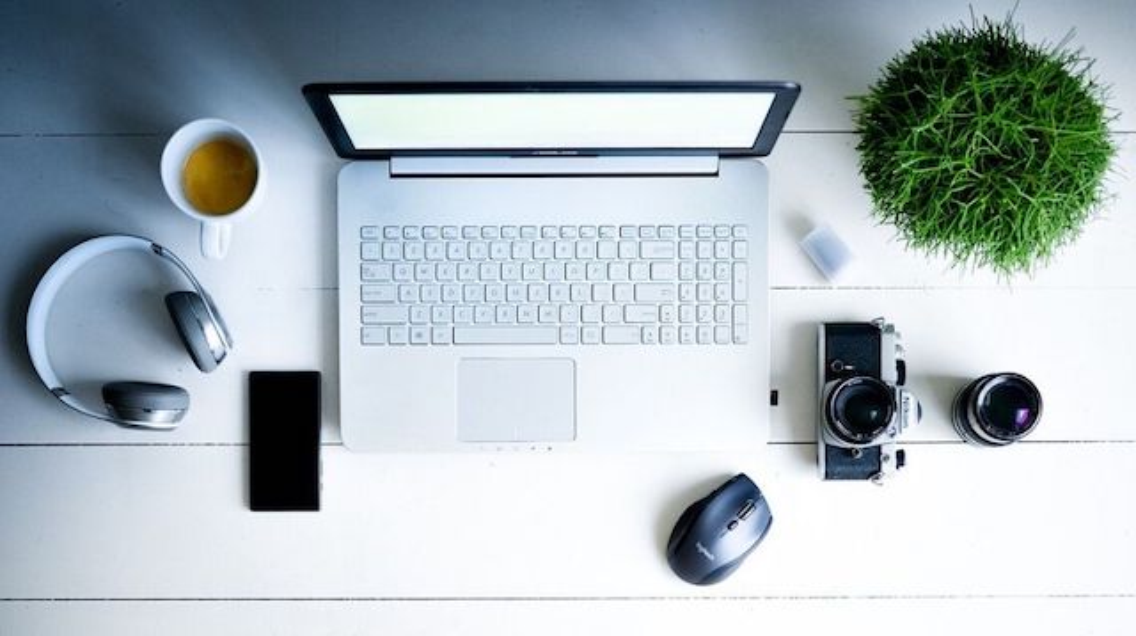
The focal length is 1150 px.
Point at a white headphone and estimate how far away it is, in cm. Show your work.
Location: (132, 393)
Edges: (41, 279), (208, 372)
Size in pixels = sqrt((208 - 41)^2 + (372 - 279)^2) = 191 px
Real size: about 16.7 cm
Distance = focal length * real size / size in pixels = 1150 * 16.7 / 191 = 100.5 cm
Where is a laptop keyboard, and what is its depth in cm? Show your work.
Location: (554, 285)
Edges: (362, 285), (746, 285)
Size in pixels = 746 - 362 = 384 px
Real size: about 34.5 cm
Distance = focal length * real size / size in pixels = 1150 * 34.5 / 384 = 103.3 cm
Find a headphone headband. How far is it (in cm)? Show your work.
Location: (57, 285)
Edges: (29, 354), (160, 246)
Size in pixels = sqrt((160 - 29)^2 + (354 - 246)^2) = 170 px
Real size: about 15.3 cm
Distance = focal length * real size / size in pixels = 1150 * 15.3 / 170 = 103.5 cm
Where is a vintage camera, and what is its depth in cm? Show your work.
Location: (861, 400)
Edges: (861, 478), (863, 322)
Size in pixels = sqrt((863 - 861)^2 + (478 - 322)^2) = 156 px
Real size: about 14.0 cm
Distance = focal length * real size / size in pixels = 1150 * 14.0 / 156 = 103.2 cm
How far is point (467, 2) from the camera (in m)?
1.05
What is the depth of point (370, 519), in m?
1.07
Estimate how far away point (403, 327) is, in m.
1.03
